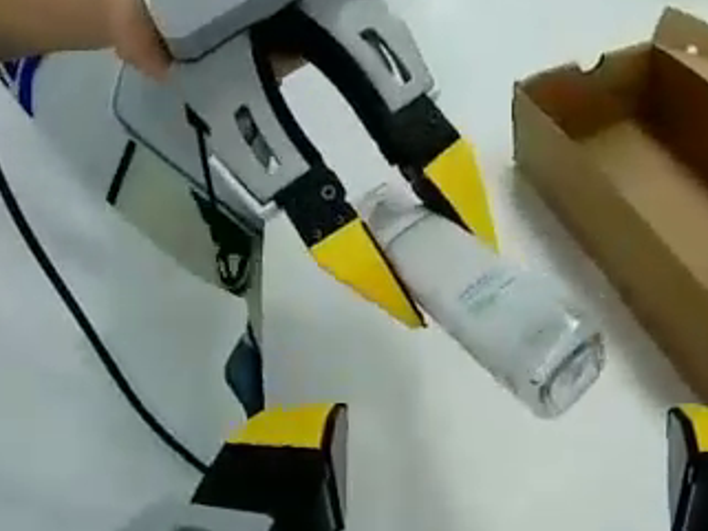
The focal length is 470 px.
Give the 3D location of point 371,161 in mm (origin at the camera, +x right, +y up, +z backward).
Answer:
(16, 99, -443)

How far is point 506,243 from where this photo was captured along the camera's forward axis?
1.153ft

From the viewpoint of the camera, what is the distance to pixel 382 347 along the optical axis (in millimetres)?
334

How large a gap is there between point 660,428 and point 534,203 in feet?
0.69

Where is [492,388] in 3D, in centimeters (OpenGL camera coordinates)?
(8.8, -8.4, -29.3)

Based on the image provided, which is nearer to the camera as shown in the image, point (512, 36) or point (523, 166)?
point (523, 166)

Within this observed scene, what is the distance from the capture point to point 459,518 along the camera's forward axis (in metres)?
0.25

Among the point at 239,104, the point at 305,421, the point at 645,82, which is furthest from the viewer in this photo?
the point at 645,82

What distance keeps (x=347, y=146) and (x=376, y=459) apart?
30.3 cm

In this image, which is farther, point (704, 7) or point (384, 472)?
point (704, 7)

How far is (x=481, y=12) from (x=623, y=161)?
0.35 metres

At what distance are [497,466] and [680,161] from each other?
1.028ft

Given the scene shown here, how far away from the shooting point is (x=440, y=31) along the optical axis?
1.828 feet

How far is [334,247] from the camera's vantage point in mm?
157

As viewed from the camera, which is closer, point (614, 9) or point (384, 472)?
point (384, 472)

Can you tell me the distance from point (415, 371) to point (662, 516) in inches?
7.58

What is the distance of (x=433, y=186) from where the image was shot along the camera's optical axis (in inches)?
6.40

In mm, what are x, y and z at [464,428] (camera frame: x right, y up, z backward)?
(66, -108, -285)

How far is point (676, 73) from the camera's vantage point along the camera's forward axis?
30.5 centimetres

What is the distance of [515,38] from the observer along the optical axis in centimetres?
50.8

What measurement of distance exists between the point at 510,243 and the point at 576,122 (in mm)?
137

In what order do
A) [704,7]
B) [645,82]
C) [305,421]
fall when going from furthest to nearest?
[704,7], [645,82], [305,421]

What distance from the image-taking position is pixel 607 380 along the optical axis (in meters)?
0.27
